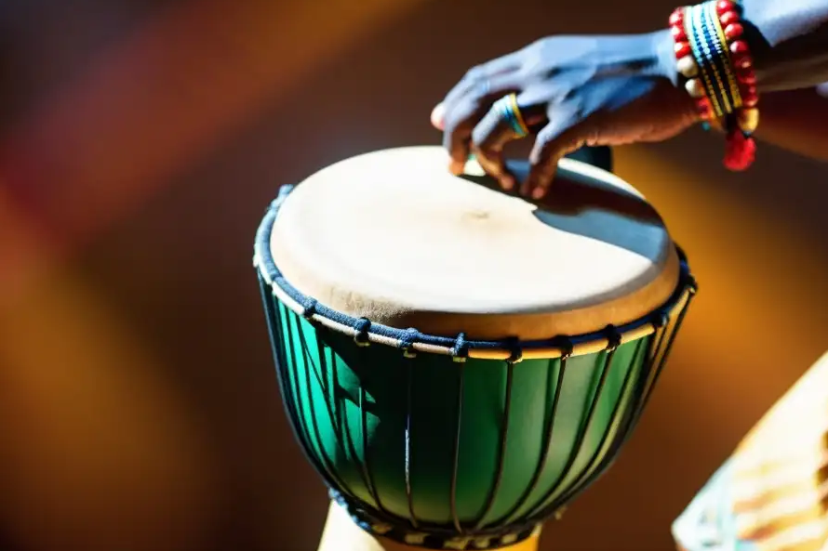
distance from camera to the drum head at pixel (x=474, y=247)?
Around 908 millimetres.

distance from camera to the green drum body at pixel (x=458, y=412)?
Around 897 millimetres.

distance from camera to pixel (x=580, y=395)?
Around 922 millimetres.

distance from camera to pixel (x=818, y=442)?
Around 1023 millimetres.

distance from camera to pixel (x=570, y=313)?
Around 864 millimetres.

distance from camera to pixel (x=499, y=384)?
Around 885 millimetres.

